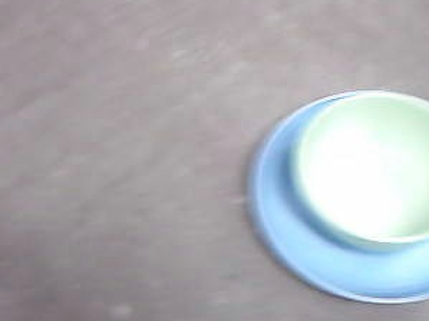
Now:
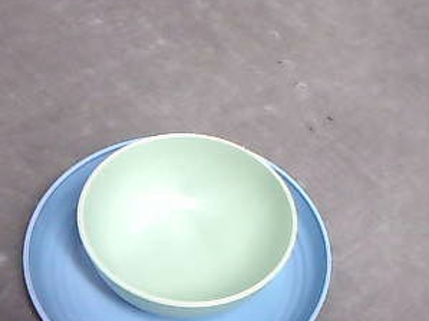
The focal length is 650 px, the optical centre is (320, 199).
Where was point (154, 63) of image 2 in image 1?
[238, 89]
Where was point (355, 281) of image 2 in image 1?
out of view
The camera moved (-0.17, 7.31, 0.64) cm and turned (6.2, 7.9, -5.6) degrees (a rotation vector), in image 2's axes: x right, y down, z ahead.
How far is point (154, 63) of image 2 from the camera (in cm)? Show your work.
Match in image 1: (238, 89)
Lens distortion: small
With the camera's turn undone = (238, 89) rotated by (-6.2, -7.9, 5.6) degrees = (154, 146)
Parallax in y = 146 - 63 = 83 px
Pixels from centre = 146 - 199 = -53 px
Depth = (focal length × move down - pixels from centre × move ahead) / parallax = (650 × 7.31 - (-53) × 0.64) / 83 = (4751.5 - (-33.92)) / 83 = 4785.42 / 83 = 57.7 cm
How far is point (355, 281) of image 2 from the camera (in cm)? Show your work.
Match in image 1: out of view, so can't triangulate
Estimated depth ≈ 48.1 cm
